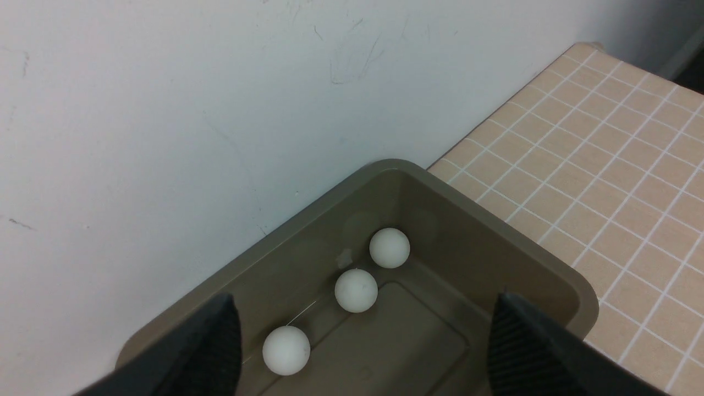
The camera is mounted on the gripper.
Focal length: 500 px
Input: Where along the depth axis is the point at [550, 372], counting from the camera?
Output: It's 8.3 centimeters away.
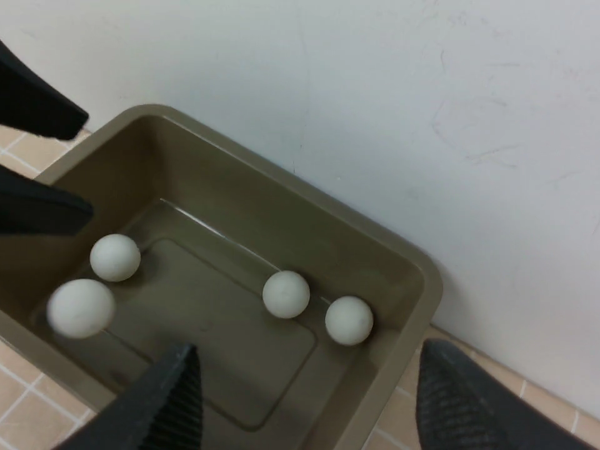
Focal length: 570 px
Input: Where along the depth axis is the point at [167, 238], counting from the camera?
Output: It's 53.4 centimeters away.
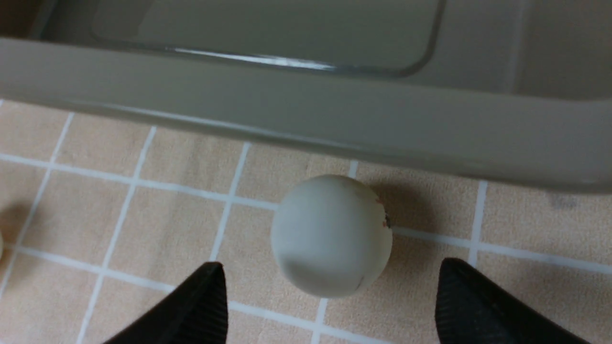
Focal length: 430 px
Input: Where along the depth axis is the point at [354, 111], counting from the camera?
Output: It's 8.1 centimeters away.
